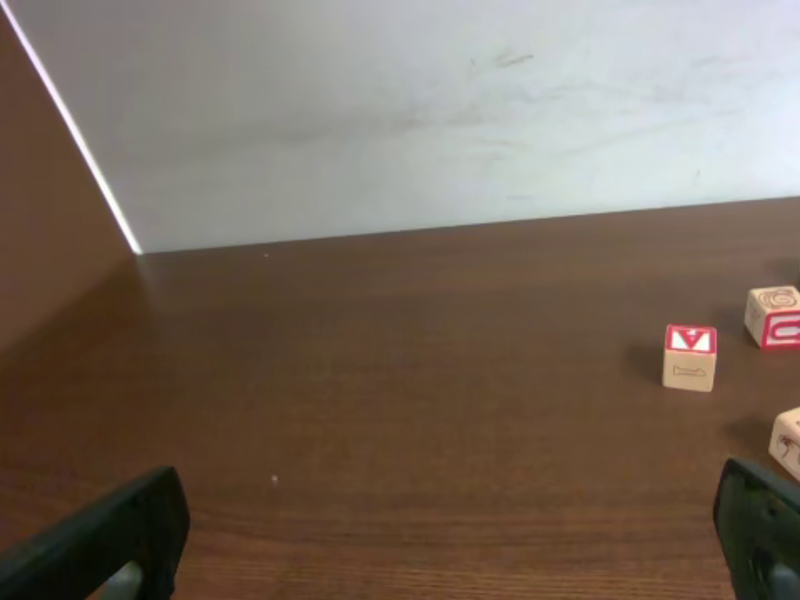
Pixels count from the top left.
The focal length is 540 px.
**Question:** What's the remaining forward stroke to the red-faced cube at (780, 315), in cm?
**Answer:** 25 centimeters

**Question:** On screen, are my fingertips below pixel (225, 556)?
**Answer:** no

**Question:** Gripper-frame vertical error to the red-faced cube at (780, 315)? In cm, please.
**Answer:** 9 centimeters down

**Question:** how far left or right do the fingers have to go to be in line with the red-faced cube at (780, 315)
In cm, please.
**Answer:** 22 centimeters to the right

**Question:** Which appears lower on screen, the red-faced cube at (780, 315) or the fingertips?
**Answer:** the fingertips

